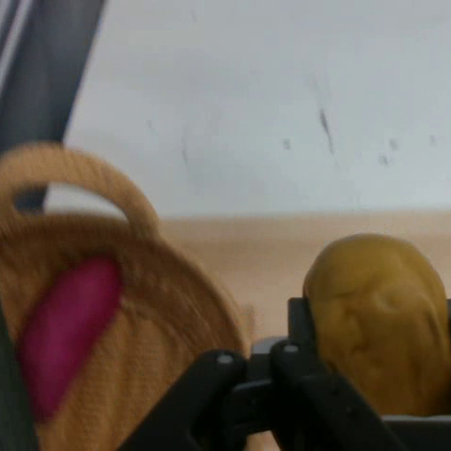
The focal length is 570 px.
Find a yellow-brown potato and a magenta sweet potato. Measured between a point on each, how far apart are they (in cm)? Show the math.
Yellow-brown potato: at (381, 319), depth: about 15.0 cm
Magenta sweet potato: at (67, 330), depth: about 35.5 cm
Offset in the image plane: about 16.4 cm
Depth offset = 35.5 - 15.0 = 20.5 cm
Straight-line distance = sqrt(offset in the image plane^2 + depth offset^2) = sqrt(16.4^2 + 20.5^2) = 26.3 cm
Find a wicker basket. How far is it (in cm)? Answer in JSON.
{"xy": [166, 330], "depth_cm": 38.2}
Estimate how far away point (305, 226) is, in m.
0.427
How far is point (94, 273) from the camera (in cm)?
36.5
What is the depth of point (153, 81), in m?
0.485
